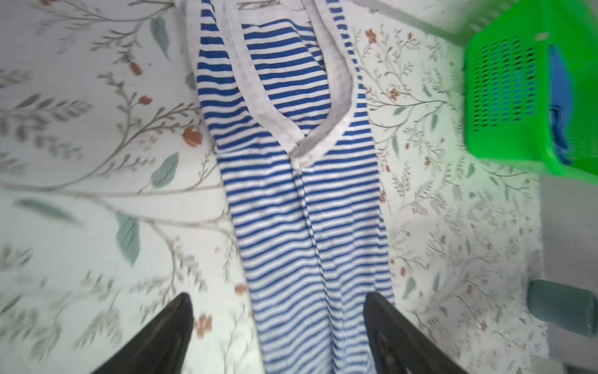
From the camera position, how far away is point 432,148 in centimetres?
31.3

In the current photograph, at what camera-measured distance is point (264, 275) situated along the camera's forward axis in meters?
0.200

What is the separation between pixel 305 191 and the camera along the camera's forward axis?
219mm

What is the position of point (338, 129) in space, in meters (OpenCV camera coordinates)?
(0.064, -0.060, 0.238)

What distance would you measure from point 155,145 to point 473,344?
52.4 cm

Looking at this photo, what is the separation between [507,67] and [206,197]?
425 mm

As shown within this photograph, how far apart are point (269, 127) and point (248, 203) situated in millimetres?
73

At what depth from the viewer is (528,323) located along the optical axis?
42.1cm

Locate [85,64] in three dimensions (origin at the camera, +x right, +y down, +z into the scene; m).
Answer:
(-0.142, -0.082, 0.151)

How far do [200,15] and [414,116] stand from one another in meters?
0.288

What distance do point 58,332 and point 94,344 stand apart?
2.3cm

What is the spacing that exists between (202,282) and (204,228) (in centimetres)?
4.2

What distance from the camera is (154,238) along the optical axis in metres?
0.165

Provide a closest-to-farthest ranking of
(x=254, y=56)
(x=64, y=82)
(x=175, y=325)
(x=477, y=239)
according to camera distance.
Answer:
1. (x=175, y=325)
2. (x=64, y=82)
3. (x=254, y=56)
4. (x=477, y=239)

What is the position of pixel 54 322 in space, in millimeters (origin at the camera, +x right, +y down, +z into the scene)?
(-153, 87, 140)

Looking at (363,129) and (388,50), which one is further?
(388,50)

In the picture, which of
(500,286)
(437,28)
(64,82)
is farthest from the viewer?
(500,286)

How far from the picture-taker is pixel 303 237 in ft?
0.712

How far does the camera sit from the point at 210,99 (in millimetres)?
185

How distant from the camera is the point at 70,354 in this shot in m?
0.143

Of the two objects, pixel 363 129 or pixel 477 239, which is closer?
pixel 363 129

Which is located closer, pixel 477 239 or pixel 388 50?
pixel 388 50

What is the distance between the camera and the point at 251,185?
0.197 meters
